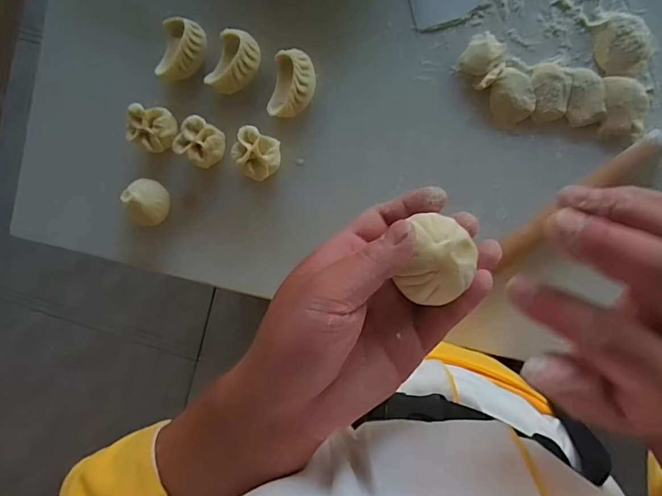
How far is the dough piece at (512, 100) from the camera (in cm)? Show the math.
Edges: (512, 67), (512, 126)
True span ≈ 5.9 cm
Span in pixels = 126 - 67 = 59 px
Focal length ≈ 450 px
Distance from the camera = focal length × true span / span in pixels = 450 × 5.9 / 59 = 45.0 cm
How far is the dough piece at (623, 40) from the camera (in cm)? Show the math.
Edges: (592, 45), (655, 45)
True span ≈ 6.0 cm
Span in pixels = 655 - 592 = 63 px
Distance from the camera = focal length × true span / span in pixels = 450 × 6.0 / 63 = 42.9 cm
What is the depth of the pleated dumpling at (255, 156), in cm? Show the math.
Edges: (234, 143), (278, 169)
True span ≈ 5.3 cm
Span in pixels = √((278 - 234)² + (169 - 143)²) = 51 px
Distance from the camera = focal length × true span / span in pixels = 450 × 5.3 / 51 = 46.8 cm
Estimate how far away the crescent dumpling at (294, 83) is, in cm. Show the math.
Edges: (298, 49), (286, 117)
True span ≈ 7.2 cm
Span in pixels = √((298 - 286)² + (117 - 49)²) = 69 px
Distance from the camera = focal length × true span / span in pixels = 450 × 7.2 / 69 = 47.0 cm
